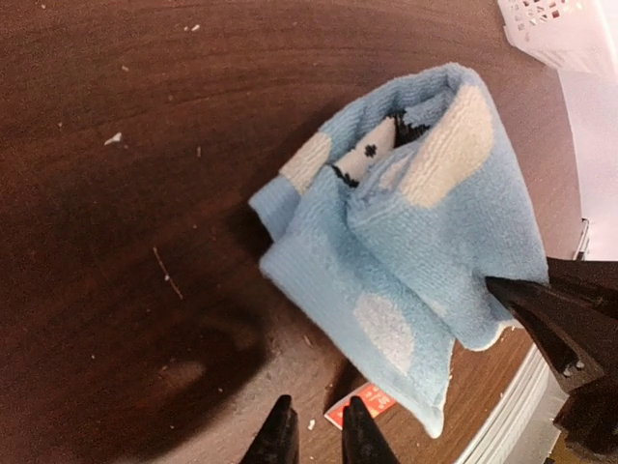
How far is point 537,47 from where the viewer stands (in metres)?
0.23

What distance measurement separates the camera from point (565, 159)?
37.4cm

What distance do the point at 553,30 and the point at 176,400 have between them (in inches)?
14.79

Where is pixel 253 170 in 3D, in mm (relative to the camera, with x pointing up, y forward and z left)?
(24, 107, 22)

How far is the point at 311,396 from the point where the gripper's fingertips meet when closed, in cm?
3.4

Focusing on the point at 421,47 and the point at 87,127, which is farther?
the point at 421,47

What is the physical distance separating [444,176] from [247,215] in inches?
2.59

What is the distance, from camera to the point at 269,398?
11.4cm

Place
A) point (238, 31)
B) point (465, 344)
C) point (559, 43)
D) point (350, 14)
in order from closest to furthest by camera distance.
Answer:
point (238, 31)
point (350, 14)
point (465, 344)
point (559, 43)

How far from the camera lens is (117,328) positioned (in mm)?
83

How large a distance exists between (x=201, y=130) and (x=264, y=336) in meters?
0.07

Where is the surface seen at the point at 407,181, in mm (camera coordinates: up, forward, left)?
(18, 94, -27)

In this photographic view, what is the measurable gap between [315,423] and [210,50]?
153 mm

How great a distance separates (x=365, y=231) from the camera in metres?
0.10

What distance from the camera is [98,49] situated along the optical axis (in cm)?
7.3

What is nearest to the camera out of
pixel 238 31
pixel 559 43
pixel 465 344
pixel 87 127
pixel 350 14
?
pixel 87 127

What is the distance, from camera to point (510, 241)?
0.377 ft

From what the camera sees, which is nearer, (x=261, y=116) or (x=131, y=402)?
(x=131, y=402)

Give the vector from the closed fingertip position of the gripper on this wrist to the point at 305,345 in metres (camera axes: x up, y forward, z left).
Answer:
(0.012, 0.030, 0.006)

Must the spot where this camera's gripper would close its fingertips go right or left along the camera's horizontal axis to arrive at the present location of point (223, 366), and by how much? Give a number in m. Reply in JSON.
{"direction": "left", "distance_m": 0.033}

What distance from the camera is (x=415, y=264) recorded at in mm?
113

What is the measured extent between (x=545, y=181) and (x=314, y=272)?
335 millimetres

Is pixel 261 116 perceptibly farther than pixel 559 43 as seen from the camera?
No

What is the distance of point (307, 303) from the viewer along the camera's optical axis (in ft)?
0.32

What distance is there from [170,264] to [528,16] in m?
0.35

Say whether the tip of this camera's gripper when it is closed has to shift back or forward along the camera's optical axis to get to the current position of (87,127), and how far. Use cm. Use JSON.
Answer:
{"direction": "back", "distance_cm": 1.8}

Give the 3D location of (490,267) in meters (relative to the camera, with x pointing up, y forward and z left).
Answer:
(-0.011, 0.127, -0.075)
